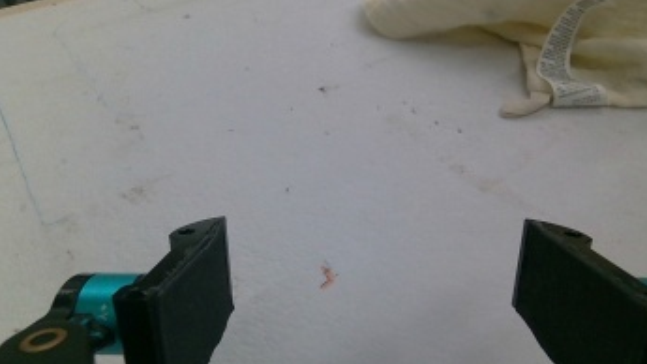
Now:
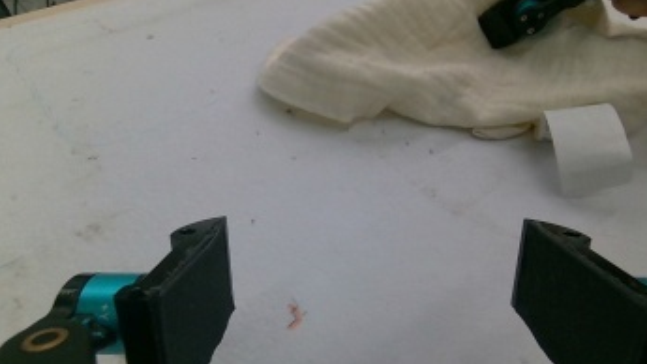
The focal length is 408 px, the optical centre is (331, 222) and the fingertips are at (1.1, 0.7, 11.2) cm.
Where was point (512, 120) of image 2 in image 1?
[541, 100]
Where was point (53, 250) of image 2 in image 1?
[101, 209]
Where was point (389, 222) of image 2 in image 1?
[417, 195]
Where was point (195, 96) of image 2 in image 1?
[231, 73]
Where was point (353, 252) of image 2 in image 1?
[383, 221]
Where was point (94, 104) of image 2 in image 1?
[135, 77]
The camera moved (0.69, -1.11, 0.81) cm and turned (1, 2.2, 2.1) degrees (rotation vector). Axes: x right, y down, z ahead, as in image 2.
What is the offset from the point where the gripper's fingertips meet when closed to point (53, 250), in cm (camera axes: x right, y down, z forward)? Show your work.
Same point in image 1: (101, 209)
Lens distortion: small
With the camera's turn undone = (101, 209) rotated by (-1, -2.2, -2.1) degrees = (80, 225)
Shift in x = 80 - 53 = 27 px
Pixels from centre = 80 - 331 = -251 px
Depth = (focal length · move right - pixels from centre · move ahead) / shift = (408 · 0.69 - (-251) · 0.81) / 27 = (281.52 - (-203.31)) / 27 = 484.83 / 27 = 18.0 cm
Right of the camera = (x - centre x) · depth / focal length = (53 - 331) · 18.0 / 408 = -12.3 cm
Down from the camera = (y - centre y) · depth / focal length = (250 - 222) · 18.0 / 408 = 1.2 cm
Offset = (right, down, depth) - fingertips = (-12.3, 1.2, 18.0) - (1.1, 0.7, 11.2) = (-13.4, 0.5, 6.8) cm
Between the fingers? no
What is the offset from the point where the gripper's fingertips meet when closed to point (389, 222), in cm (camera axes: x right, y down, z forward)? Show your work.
Same point in image 1: (417, 195)
Lens distortion: small
With the camera's turn undone = (417, 195) rotated by (-1, -2.2, -2.1) degrees = (400, 199)
Shift in y = 199 - 222 = -23 px
Pixels from centre = 199 - 222 = -23 px
Depth = (focal length · move down - pixels from centre · move ahead) / shift = (408 · (-1.11) - (-23) · 0.81) / (-23) = (-452.88 - (-18.63)) / (-23) = -434.25 / (-23) = 18.9 cm
Right of the camera = (x - centre x) · depth / focal length = (389 - 331) · 18.9 / 408 = 2.7 cm
Down from the camera = (y - centre y) · depth / focal length = (222 - 222) · 18.9 / 408 = 0.0 cm
Offset = (right, down, depth) - fingertips = (2.7, 0.0, 18.9) - (1.1, 0.7, 11.2) = (1.6, -0.7, 7.7) cm
Between the fingers? no
